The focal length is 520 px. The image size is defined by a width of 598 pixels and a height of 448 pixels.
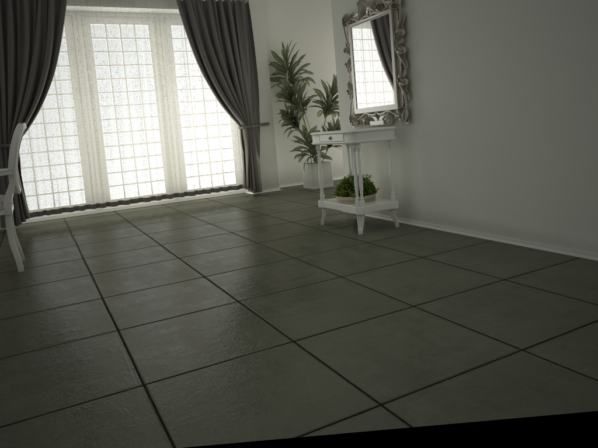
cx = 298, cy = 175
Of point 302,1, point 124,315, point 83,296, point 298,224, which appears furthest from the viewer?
point 302,1

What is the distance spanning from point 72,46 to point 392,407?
5.79 metres

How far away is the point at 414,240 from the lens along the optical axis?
11.8 feet

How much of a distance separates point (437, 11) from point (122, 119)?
13.4 ft

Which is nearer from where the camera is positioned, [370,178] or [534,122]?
[534,122]

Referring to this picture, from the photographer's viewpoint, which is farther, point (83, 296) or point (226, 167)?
point (226, 167)

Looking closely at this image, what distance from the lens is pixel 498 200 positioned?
11.1 feet

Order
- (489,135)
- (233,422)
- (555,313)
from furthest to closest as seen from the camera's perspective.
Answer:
(489,135) > (555,313) > (233,422)

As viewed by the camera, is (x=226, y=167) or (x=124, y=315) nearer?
(x=124, y=315)

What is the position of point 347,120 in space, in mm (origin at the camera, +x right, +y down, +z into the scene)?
(455, -519, 4873)

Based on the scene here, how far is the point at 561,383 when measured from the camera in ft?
5.19

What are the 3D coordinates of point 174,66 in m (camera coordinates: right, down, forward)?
(-1.59, -1.39, 6.60)

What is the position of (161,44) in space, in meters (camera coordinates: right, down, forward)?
(-1.73, -1.65, 6.48)

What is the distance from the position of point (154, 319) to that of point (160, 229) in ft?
8.39

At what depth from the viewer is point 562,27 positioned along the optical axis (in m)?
2.85

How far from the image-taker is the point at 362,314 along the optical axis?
230 centimetres

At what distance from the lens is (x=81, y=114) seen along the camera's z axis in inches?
241

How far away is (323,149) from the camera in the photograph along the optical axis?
6.96m

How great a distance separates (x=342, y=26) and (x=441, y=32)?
130cm

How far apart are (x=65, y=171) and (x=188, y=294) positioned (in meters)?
3.90

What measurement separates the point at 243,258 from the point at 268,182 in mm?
3803

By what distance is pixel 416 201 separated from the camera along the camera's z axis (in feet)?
13.5

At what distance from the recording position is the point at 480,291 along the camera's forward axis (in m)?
2.46
